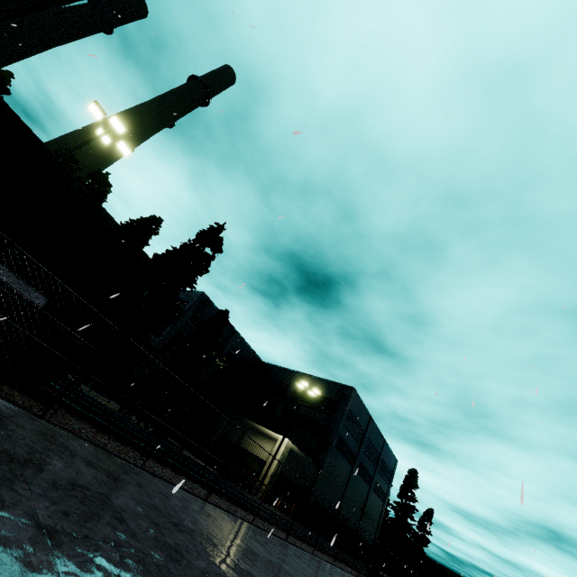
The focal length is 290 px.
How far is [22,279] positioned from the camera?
614 centimetres

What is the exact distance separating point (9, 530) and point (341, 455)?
3840 centimetres

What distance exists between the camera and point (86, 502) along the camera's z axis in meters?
3.16

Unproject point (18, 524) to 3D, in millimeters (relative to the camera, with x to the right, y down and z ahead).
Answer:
(-1976, 1725, 2111)

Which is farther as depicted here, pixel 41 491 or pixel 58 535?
pixel 41 491

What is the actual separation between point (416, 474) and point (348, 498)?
3559 centimetres

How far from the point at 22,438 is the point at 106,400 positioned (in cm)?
2466

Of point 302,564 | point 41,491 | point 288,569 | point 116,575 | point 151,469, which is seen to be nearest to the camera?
point 116,575

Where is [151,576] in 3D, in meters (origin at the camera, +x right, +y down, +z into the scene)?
(-1.23, 2.58, 2.58)

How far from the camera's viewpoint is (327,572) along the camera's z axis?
9.84m

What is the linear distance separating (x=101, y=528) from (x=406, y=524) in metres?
75.9

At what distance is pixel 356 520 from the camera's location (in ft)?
127

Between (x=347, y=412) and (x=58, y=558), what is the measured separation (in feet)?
120

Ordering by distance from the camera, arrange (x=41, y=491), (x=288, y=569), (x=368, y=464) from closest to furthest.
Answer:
(x=41, y=491), (x=288, y=569), (x=368, y=464)

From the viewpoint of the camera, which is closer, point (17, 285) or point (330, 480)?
point (17, 285)

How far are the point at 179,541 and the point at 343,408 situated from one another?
33.7 m

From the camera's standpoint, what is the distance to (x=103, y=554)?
8.00ft

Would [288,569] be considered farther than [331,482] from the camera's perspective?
No

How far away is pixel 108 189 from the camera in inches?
1240

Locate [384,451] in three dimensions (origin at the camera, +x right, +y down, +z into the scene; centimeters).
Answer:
(1514, 2566, 4550)

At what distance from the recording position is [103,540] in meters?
2.64

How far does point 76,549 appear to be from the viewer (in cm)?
226

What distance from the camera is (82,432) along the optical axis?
21.4 ft
